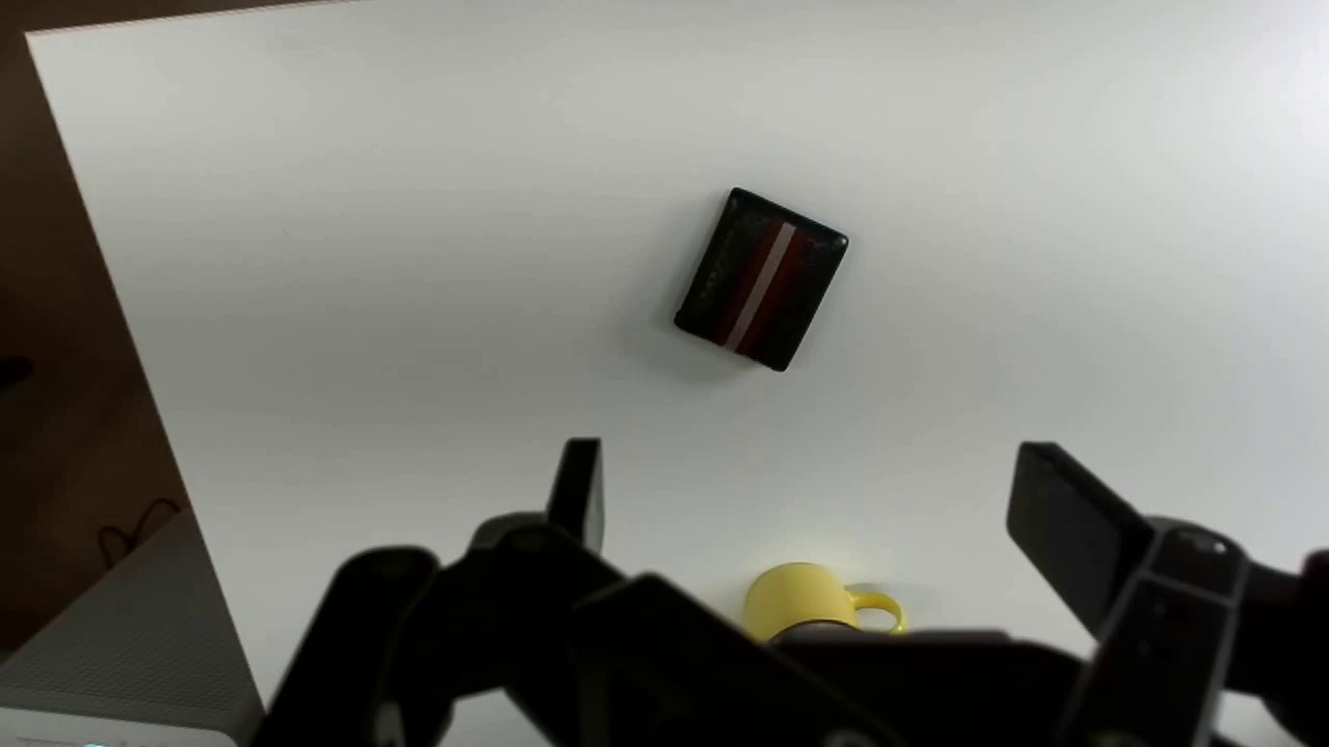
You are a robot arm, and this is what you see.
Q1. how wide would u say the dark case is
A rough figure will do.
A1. About 9 cm.

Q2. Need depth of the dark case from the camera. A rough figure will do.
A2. 52 cm.

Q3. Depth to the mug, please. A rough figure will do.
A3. That's 59 cm.

